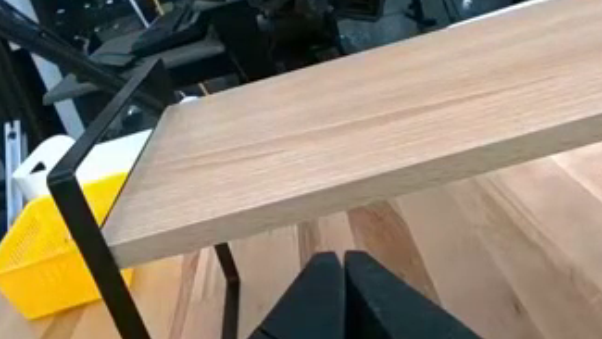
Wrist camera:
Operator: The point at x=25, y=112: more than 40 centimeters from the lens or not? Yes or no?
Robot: yes
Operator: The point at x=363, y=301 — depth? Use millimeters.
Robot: The point at x=363, y=301 sits about 85 millimeters away.
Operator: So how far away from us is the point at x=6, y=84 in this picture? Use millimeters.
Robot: Roughly 737 millimeters.
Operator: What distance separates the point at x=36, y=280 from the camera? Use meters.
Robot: Close to 0.483 meters.
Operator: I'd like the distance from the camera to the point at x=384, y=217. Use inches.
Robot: It's roughly 19.8 inches from the lens.
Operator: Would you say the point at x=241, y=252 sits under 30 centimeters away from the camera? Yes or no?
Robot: no
